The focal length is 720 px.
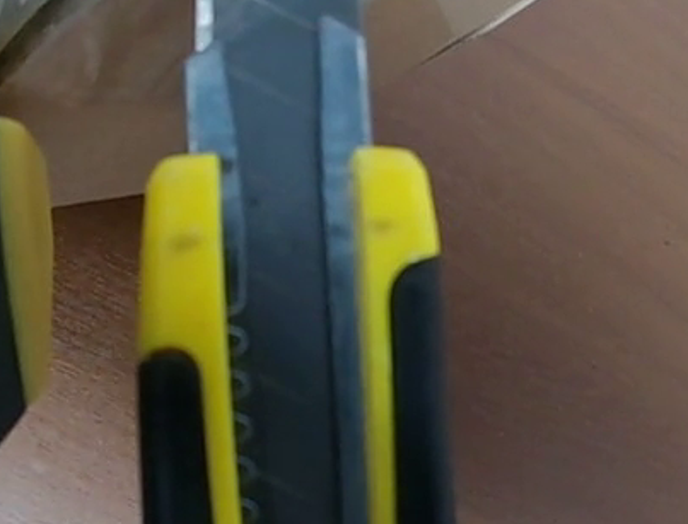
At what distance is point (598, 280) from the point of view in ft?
1.02

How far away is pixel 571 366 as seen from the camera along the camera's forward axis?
0.978 feet

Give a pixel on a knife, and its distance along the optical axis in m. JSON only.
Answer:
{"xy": [275, 250], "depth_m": 0.068}

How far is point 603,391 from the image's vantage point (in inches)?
11.90

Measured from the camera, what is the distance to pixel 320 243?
69 millimetres

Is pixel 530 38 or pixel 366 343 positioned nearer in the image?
pixel 366 343

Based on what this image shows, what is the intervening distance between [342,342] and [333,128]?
0.82 inches

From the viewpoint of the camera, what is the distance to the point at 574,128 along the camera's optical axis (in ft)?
1.07

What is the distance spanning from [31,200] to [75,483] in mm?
174

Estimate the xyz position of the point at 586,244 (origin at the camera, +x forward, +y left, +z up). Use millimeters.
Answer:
(314, -110, 9)

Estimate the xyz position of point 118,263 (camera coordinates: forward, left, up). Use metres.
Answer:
(0.243, 0.078, 0.000)

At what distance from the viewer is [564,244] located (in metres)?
0.31

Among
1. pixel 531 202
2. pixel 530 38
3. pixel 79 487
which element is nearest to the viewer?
pixel 79 487

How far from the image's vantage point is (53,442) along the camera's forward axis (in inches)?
8.77

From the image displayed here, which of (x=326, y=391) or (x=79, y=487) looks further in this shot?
(x=79, y=487)

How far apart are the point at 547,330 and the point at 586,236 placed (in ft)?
0.17

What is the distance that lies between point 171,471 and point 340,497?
0.054ft

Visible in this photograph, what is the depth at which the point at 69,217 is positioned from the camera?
0.24 metres
